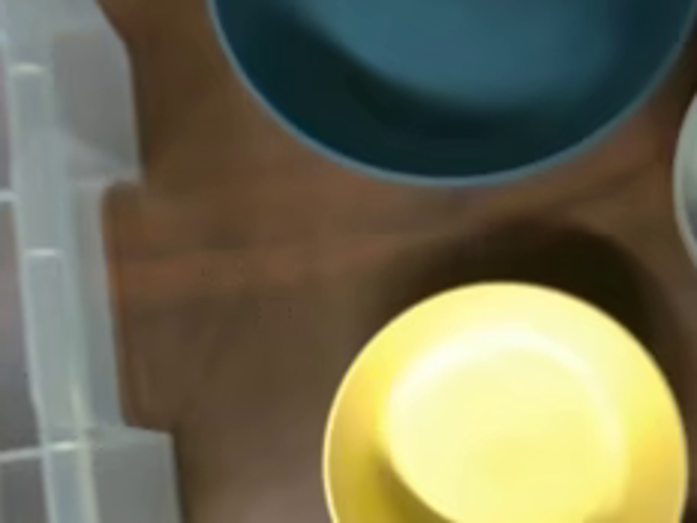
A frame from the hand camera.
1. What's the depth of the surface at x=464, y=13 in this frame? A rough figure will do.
0.39 m.
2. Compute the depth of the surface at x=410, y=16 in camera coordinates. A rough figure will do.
0.39 m.
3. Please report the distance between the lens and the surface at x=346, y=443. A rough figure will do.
0.34 m.
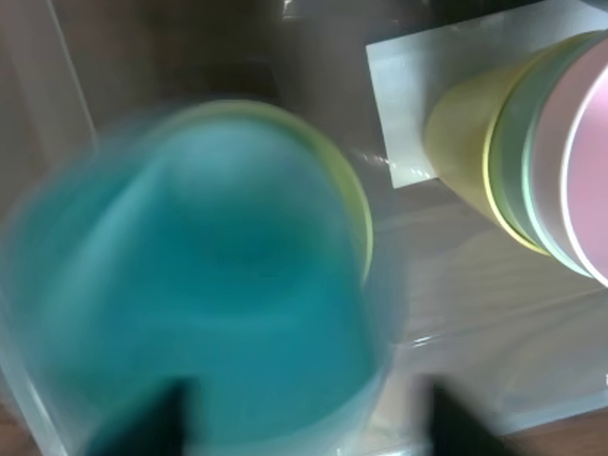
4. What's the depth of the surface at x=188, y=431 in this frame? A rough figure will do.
0.08 m.
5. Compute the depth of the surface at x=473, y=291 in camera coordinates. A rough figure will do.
0.27 m.
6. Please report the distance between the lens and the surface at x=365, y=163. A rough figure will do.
0.24 m.
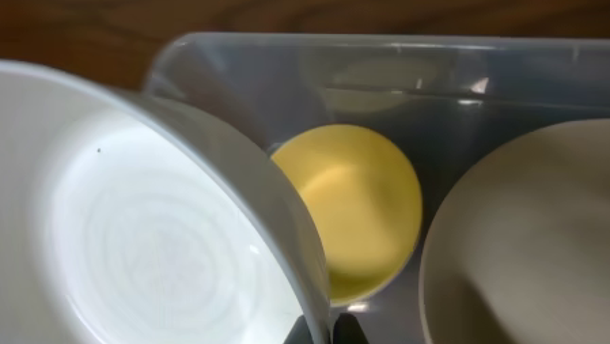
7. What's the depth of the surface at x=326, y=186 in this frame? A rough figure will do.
0.31 m.
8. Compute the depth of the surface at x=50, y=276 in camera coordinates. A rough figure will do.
0.15 m.
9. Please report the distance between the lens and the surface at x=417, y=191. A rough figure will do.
0.26 m.
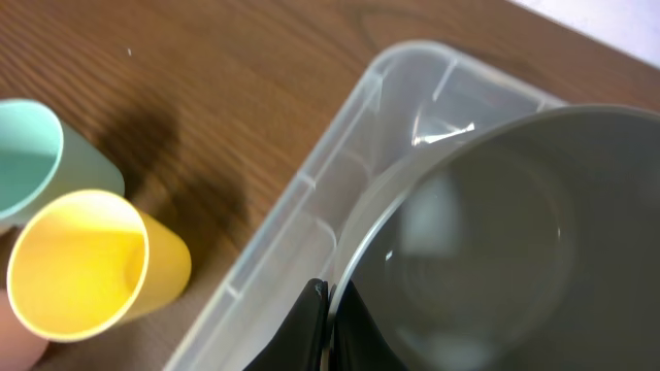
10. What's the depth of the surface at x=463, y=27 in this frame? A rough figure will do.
0.32 m.
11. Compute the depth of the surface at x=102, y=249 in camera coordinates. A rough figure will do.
0.22 m.
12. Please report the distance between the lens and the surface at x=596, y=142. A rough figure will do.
0.11 m.
